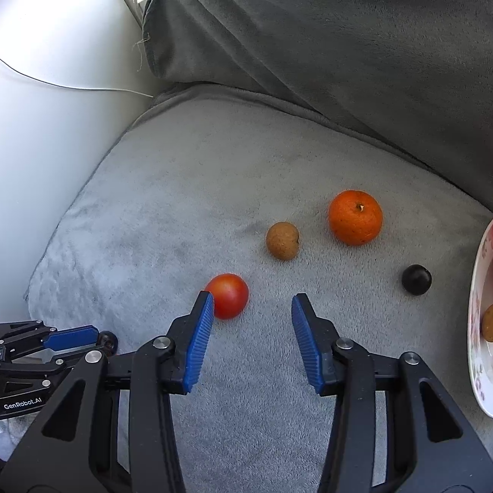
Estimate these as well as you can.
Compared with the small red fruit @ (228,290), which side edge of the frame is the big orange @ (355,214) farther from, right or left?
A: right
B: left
B
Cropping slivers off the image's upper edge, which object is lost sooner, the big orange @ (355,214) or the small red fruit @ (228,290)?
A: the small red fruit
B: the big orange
B
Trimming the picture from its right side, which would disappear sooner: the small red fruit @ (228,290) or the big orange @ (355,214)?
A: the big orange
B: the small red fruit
A
